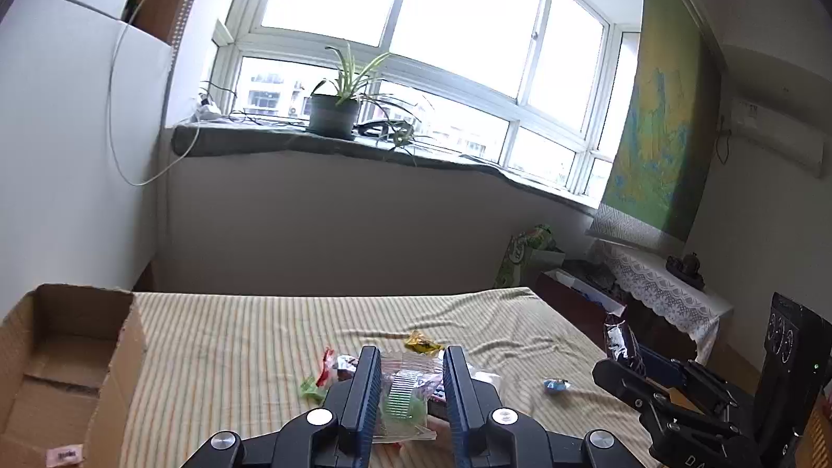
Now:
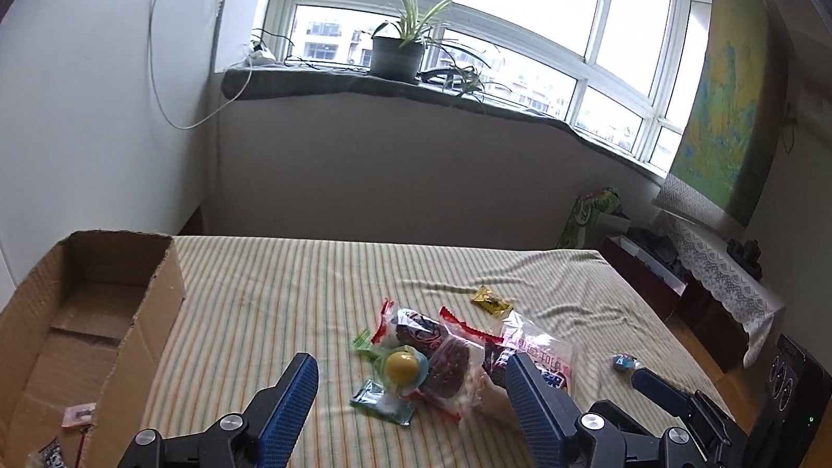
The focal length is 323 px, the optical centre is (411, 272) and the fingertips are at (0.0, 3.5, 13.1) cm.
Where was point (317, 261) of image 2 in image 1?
[264, 316]
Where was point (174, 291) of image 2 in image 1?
[137, 344]
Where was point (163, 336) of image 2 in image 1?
[132, 384]
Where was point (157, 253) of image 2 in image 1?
[122, 308]
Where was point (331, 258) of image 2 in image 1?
[276, 313]
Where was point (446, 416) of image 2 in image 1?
[387, 445]
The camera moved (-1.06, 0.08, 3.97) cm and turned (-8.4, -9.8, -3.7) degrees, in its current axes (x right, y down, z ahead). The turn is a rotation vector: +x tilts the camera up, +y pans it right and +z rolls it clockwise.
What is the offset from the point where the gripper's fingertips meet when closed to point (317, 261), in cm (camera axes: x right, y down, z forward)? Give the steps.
Match in image 1: (264, 316)
Lens distortion: small
With the camera's turn undone = (264, 316) rotated by (8.4, 9.8, 3.7) degrees = (326, 260)
Parallax in x = 326 - 317 = 9 px, too small to triangulate
Depth ≈ 35.2 cm
Right of the camera ≈ -10.6 cm
Down from the camera ≈ -1.3 cm
From the fingertips = (right, down, depth) - fingertips = (-10.6, -1.3, 35.2) - (0.0, 3.5, 13.1) = (-10.6, -4.8, 22.1) cm
Between the fingers? no
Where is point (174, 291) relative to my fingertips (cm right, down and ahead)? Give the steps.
Match in image 1: (137, 344)
Lens distortion: too large to triangulate
Depth ≈ 22.9 cm
Right of the camera ≈ -21.0 cm
Down from the camera ≈ 1.7 cm
From the fingertips = (right, down, depth) - fingertips = (-21.0, 1.7, 22.9) - (0.0, 3.5, 13.1) = (-21.0, -1.8, 9.8) cm
Between the fingers? no
